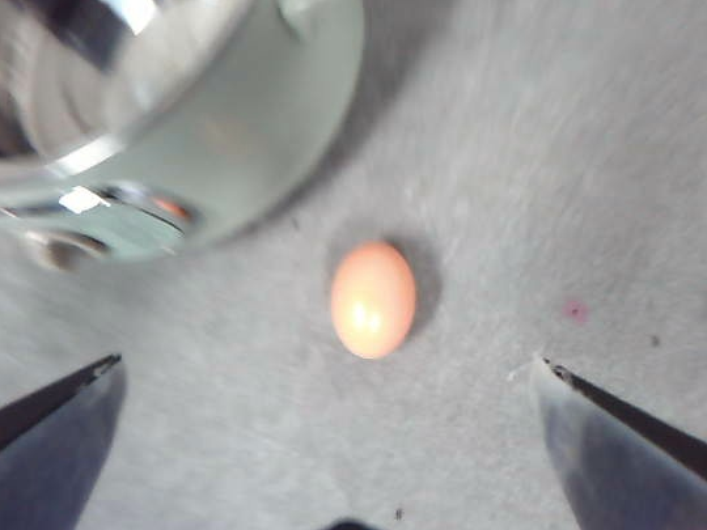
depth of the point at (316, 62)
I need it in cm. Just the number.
27.6

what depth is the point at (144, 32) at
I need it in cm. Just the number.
38.3

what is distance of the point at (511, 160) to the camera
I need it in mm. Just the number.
322

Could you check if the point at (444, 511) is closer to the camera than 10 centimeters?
no

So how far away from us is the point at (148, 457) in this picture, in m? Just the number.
0.342

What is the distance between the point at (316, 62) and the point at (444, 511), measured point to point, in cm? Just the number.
22.6

